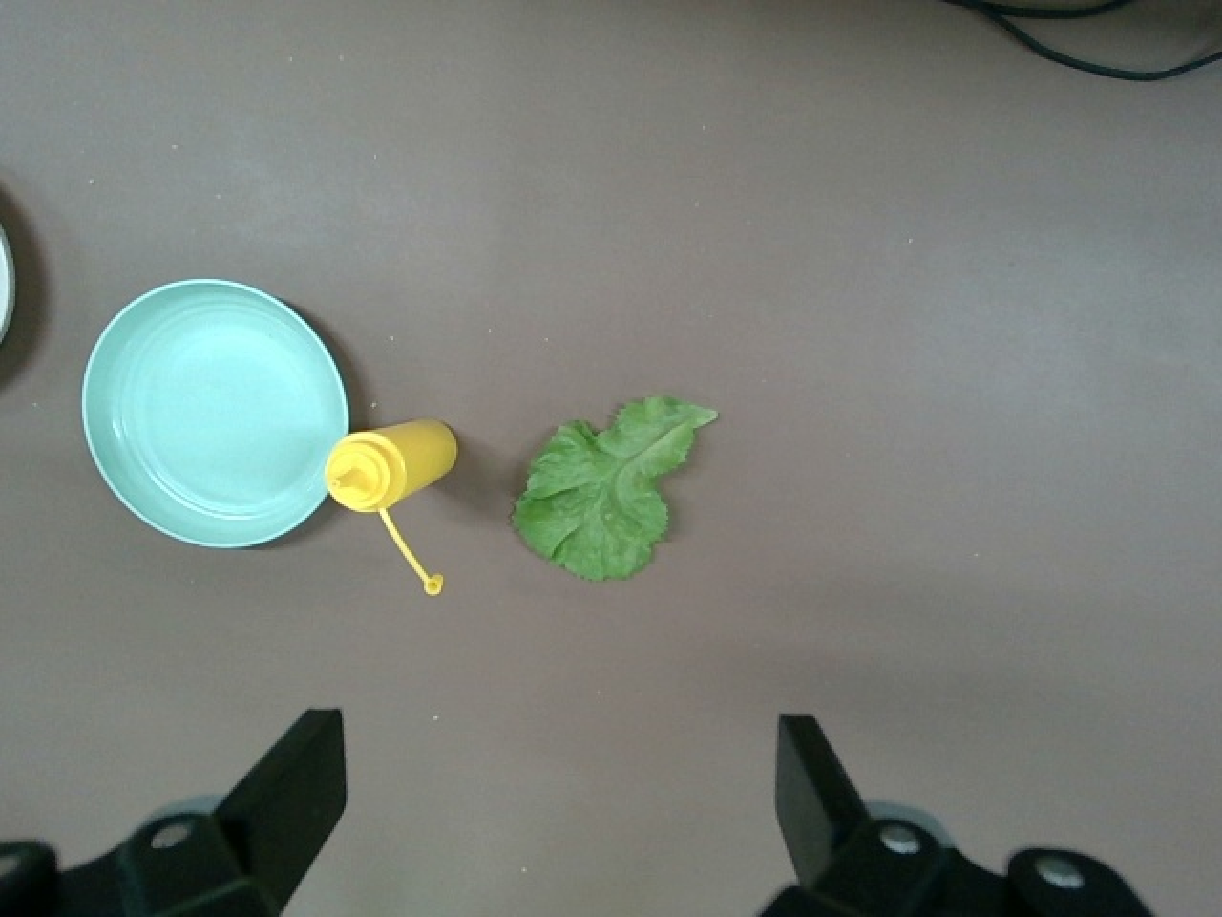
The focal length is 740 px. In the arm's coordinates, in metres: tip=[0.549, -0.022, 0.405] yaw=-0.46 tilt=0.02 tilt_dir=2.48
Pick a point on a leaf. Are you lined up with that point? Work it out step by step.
Leaf: pixel (592, 514)
Going straight down, the gripper lands at: (608, 483)
Gap right in the picture ≈ -0.013 m
Gap up in the picture ≈ -0.024 m
Picture right, in the arm's axes = (cos(yaw), sin(yaw)) = (cos(-0.46), sin(-0.46)) = (0.896, -0.444)
Picture up, in the arm's axes = (-sin(yaw), cos(yaw)) = (0.444, 0.896)
Move = gap right × picture right + gap up × picture up = -0.013 × (0.896, -0.444) + (-0.024) × (0.444, 0.896) = (-0.022, -0.016) m
New position = tip + move = (0.549, -0.022) + (-0.022, -0.016) = (0.527, -0.038) m
Length of the move = √((-0.022)² + (-0.016)²) = 0.027 m
Lined up (within 0.02 m)? 0.027 ≥ 0.02, so no
